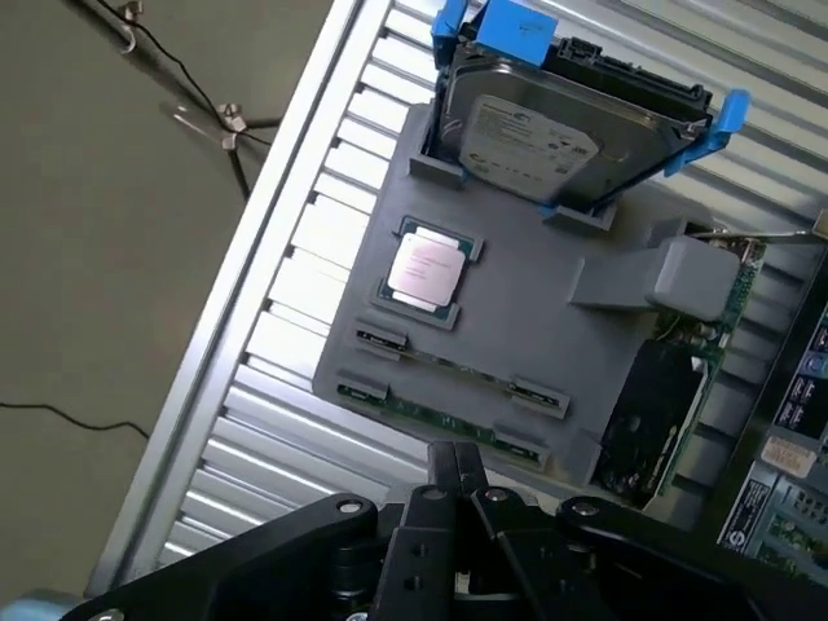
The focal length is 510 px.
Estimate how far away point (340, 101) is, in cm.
34.4
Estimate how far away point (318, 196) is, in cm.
35.1
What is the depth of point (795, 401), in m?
0.326
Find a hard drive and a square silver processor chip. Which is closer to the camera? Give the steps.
Hard drive: pixel (550, 119), depth ≈ 21.5 cm
Square silver processor chip: pixel (430, 259), depth ≈ 32.4 cm
Depths: 21.5 < 32.4
Answer: hard drive
